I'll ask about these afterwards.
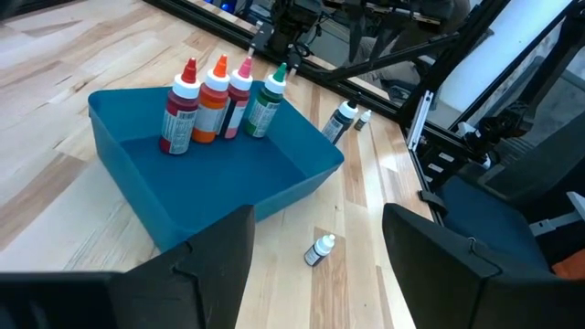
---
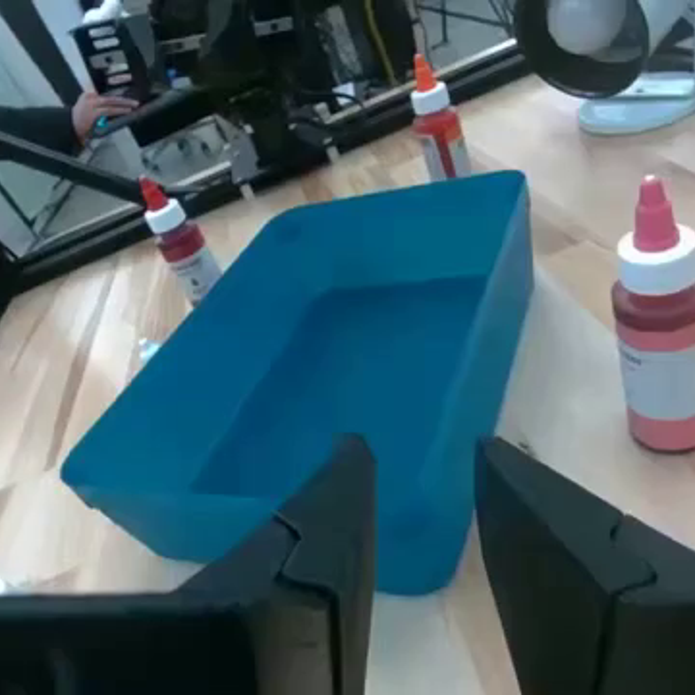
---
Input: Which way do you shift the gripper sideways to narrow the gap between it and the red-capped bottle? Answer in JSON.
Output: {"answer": "right"}
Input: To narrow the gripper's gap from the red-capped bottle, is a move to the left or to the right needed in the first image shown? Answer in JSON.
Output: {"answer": "left"}
